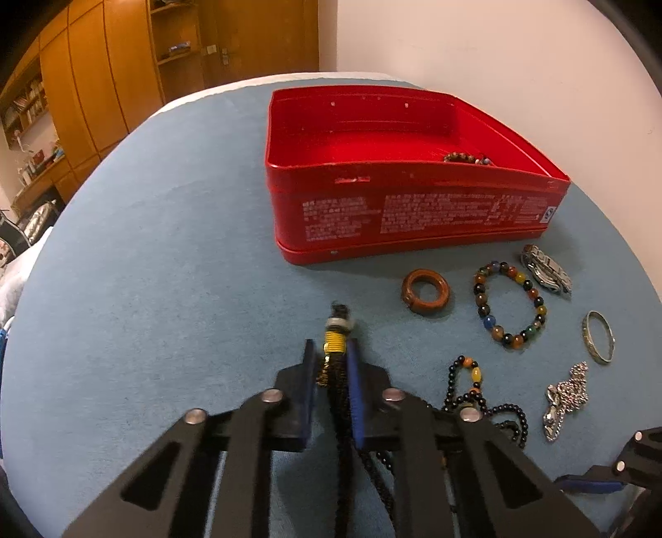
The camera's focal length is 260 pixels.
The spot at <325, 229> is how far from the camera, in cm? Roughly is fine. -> 14cm
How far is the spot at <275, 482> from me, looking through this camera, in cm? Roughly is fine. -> 8cm
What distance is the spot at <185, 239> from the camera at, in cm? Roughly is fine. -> 17cm
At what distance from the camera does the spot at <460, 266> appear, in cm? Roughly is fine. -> 16cm
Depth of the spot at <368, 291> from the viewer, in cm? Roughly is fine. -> 15cm
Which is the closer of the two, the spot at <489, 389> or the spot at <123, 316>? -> The spot at <489, 389>
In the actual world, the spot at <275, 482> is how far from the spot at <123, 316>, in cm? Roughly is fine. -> 14cm
